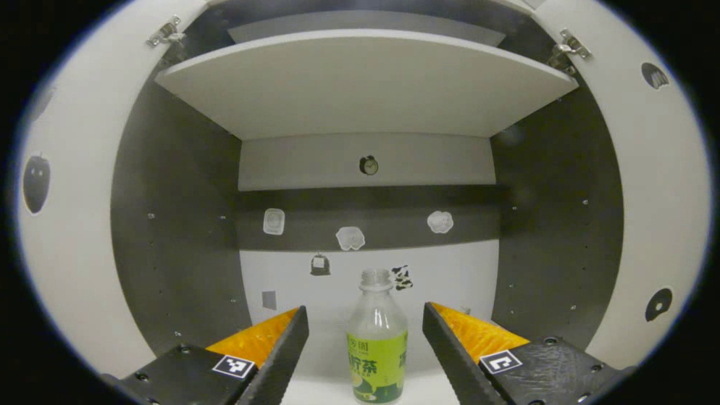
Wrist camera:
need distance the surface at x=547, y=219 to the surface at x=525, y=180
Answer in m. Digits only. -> 0.084
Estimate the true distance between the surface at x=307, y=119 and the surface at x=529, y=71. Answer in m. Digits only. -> 0.308
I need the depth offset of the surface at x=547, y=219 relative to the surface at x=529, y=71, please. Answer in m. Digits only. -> 0.088
